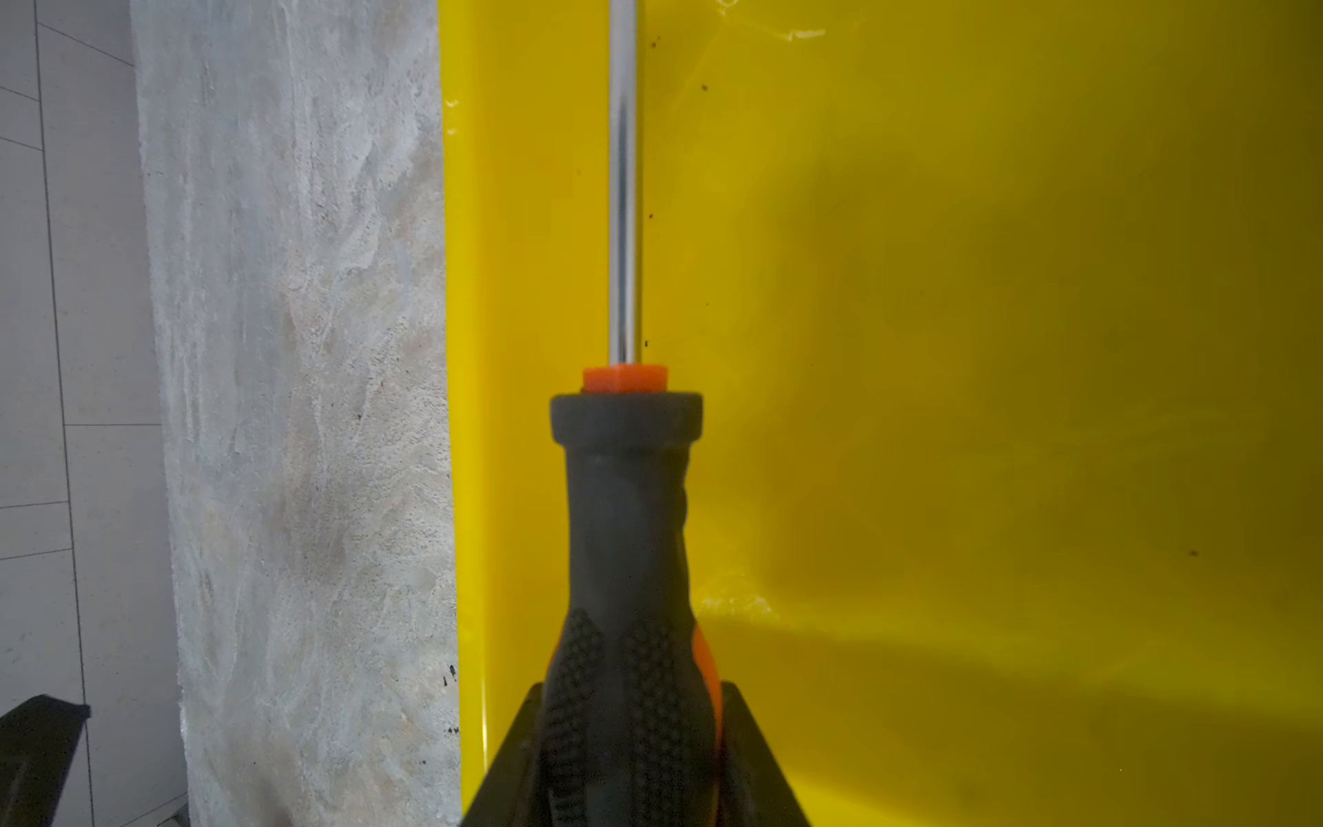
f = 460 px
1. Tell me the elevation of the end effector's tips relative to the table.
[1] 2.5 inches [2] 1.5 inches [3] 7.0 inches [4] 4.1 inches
[1]
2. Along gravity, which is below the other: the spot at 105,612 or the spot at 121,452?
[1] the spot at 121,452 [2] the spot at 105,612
[1]
